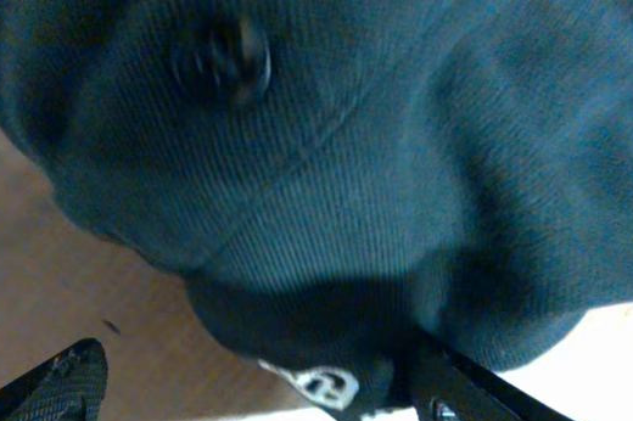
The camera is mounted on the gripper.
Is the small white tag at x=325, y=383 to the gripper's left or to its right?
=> Right
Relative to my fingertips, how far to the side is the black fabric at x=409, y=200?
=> 2.7 cm to the right
